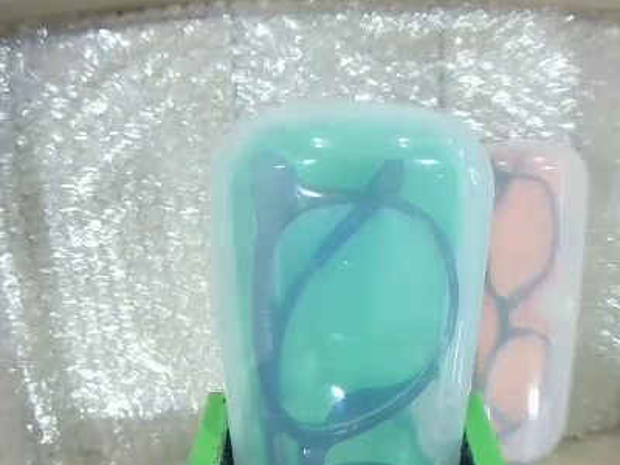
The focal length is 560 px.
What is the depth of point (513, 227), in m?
0.24
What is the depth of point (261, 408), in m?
0.12
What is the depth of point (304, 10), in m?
0.21
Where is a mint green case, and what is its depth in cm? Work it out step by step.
Pixel: (346, 301)
Opposite edges: (222, 359), (471, 363)
Apparent size = √((471 − 222)² + (363 − 359)²) = 249 px
True size ≈ 5.4 cm
Distance = focal length × true size / apparent size = 560 × 5.4 / 249 = 12.1 cm
